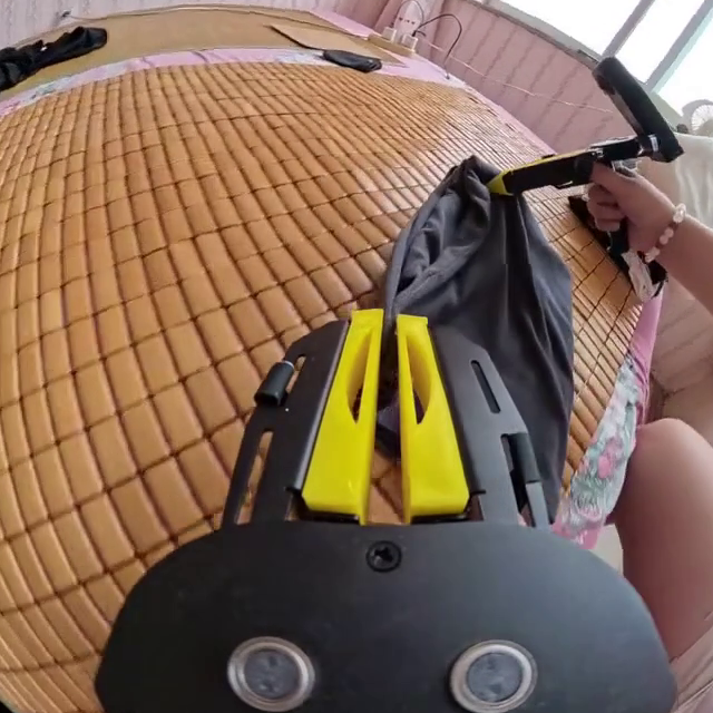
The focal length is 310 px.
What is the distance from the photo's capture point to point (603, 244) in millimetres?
455

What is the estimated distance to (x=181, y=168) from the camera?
0.830ft

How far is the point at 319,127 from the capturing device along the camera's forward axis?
354mm

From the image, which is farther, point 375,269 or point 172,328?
point 375,269

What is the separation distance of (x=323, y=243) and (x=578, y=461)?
302mm

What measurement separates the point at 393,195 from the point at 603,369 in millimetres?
322

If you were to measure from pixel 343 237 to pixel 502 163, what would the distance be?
0.458 metres

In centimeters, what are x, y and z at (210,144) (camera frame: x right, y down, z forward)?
(-17.5, -23.0, 28.2)

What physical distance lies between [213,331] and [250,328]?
0.025 meters

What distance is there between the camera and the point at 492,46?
3.150ft

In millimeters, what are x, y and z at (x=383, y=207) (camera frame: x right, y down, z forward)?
(26, -157, 305)

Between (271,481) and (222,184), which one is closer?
(271,481)

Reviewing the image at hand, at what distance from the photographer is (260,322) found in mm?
210

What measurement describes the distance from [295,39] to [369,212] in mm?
790

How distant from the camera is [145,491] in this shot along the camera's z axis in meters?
0.146

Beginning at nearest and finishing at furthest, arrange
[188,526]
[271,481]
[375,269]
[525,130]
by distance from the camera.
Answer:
1. [271,481]
2. [188,526]
3. [375,269]
4. [525,130]

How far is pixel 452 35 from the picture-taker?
1.042 metres

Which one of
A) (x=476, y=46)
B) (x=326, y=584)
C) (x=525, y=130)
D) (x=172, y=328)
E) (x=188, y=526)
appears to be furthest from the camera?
(x=476, y=46)

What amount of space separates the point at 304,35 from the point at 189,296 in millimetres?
1017

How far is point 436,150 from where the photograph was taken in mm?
418

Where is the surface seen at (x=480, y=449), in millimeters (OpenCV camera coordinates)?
(30, 24, 71)

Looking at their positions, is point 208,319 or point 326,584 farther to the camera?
point 208,319

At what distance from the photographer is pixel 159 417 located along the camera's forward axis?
16.6 centimetres
